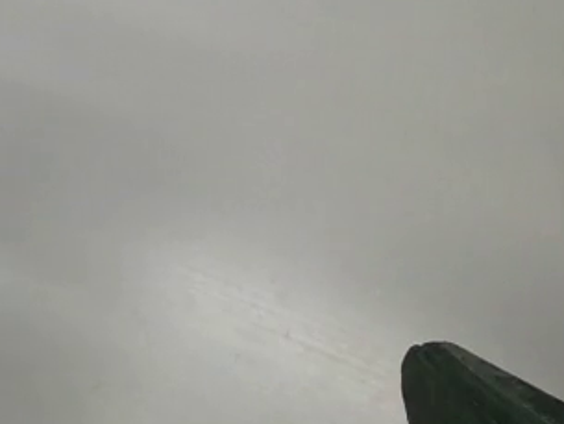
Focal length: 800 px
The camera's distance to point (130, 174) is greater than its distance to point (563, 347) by 7.9 cm.
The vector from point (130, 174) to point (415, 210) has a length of 18.4 cm.
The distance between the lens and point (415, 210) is 48.5 cm.
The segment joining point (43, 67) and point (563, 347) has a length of 38.7 cm.
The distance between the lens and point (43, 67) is 56.7 cm.
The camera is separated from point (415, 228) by 48.1 cm.
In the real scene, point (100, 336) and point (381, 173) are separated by 20.0 cm, point to point.
